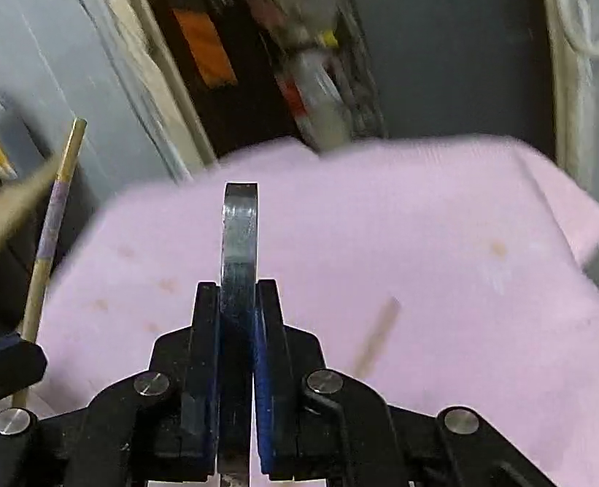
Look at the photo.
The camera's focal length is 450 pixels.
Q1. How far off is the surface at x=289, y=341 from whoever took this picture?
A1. About 10.5 cm.

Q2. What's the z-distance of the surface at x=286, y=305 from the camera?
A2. About 33.5 cm.

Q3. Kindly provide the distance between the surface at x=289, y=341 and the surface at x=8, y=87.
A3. About 88.0 cm.

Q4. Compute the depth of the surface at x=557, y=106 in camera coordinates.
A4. About 70.3 cm.

